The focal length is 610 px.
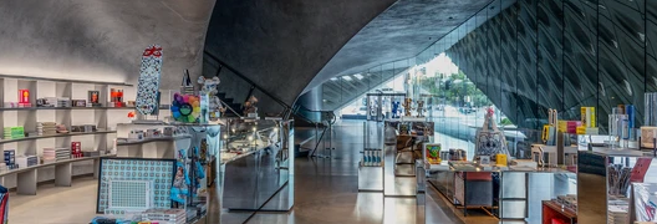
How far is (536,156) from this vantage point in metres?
6.85

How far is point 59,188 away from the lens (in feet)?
36.8

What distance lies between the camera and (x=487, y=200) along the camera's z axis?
25.0 feet

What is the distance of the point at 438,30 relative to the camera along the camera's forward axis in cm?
1947

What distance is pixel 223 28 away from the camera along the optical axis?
17569 mm

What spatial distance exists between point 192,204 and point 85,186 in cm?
671

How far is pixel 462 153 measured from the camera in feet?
26.4

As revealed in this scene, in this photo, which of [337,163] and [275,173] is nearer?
[275,173]

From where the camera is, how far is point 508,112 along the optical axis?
15.5 m

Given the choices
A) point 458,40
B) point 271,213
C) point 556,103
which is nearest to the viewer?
point 271,213

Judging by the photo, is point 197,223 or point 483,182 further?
point 483,182

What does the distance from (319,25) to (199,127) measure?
394 inches

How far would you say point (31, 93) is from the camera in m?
10.7

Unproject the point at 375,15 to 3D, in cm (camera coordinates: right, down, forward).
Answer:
(112, -222, 1428)

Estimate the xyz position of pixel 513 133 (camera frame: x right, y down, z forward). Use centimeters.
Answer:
(303, 36, 980)

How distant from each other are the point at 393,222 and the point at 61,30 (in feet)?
22.0

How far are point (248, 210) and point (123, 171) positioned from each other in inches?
132

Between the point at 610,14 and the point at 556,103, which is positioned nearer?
the point at 610,14

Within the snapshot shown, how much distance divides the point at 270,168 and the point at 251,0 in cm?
855

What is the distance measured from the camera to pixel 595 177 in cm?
341

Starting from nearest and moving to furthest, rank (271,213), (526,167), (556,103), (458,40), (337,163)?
(526,167) → (271,213) → (556,103) → (337,163) → (458,40)

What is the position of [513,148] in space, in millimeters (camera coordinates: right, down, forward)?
(2983, 597, 9640)

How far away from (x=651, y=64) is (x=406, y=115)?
6428mm
